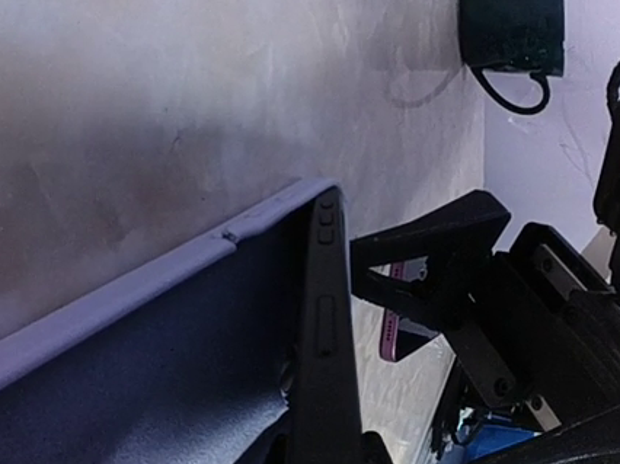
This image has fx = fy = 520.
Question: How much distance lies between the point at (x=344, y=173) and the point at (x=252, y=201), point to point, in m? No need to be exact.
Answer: ~0.07 metres

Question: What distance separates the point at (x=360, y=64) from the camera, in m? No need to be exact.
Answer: ~0.20 metres

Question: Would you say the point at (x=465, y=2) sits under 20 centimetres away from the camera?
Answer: no

